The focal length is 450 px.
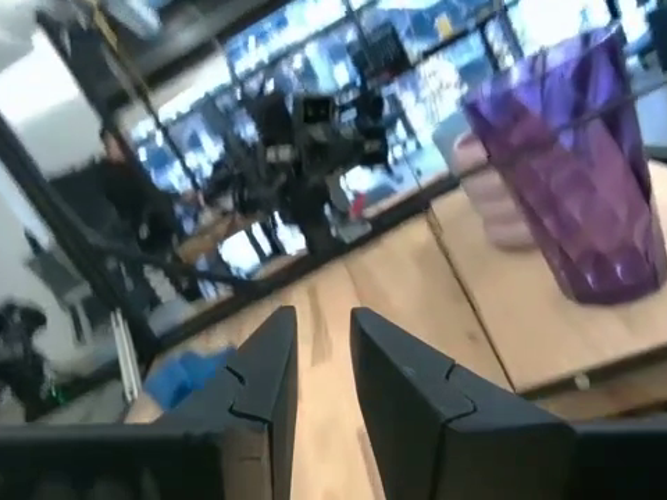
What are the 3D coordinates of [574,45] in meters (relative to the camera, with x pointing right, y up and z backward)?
(0.145, 0.124, -0.285)

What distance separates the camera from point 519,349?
12.43 inches

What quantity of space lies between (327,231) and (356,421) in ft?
1.384

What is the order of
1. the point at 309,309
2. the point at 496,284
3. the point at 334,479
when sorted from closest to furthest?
the point at 334,479, the point at 496,284, the point at 309,309

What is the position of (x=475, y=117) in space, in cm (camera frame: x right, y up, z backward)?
(8.6, 8.1, -28.2)

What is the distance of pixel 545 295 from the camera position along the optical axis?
0.351 m

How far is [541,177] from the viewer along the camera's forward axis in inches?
10.85

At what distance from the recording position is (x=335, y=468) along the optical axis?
360mm

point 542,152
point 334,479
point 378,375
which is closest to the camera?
point 378,375

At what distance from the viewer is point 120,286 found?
75.3cm

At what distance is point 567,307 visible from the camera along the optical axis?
329mm

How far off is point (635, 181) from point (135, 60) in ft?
13.708

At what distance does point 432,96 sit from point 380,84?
501 mm

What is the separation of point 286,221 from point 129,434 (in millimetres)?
740

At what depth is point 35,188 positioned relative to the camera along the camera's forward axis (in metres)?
0.676

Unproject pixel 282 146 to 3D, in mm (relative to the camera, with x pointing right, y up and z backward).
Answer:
(-72, 143, -622)

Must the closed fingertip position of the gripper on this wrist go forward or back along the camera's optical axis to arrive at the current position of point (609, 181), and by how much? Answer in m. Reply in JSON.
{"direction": "forward", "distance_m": 0.165}

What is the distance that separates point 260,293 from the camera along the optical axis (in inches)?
31.01

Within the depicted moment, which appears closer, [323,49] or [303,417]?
[303,417]

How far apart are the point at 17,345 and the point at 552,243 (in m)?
0.798

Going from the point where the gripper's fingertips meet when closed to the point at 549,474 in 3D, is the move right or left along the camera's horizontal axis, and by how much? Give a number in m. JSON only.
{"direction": "right", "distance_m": 0.020}

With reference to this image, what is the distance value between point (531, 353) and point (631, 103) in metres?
0.159

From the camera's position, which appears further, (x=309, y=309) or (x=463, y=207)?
(x=309, y=309)

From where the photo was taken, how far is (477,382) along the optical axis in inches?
2.89

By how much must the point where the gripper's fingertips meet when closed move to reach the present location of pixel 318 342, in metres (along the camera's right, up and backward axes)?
(-0.019, -0.095, -0.445)

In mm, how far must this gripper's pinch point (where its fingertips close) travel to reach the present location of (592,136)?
225
